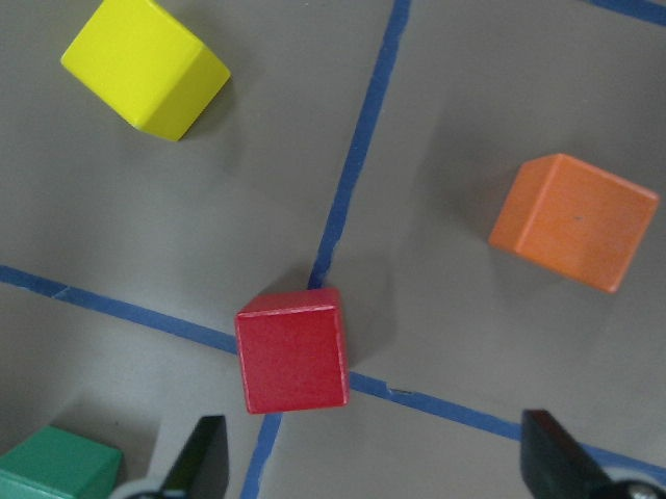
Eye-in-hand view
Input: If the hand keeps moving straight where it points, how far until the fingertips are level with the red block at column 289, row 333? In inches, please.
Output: 2.6 in
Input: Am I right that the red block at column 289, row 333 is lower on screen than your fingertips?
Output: no
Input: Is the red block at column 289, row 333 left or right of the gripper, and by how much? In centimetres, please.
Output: left 3.3 cm
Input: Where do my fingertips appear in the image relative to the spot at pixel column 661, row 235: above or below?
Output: below
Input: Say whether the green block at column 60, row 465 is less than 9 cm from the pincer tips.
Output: no
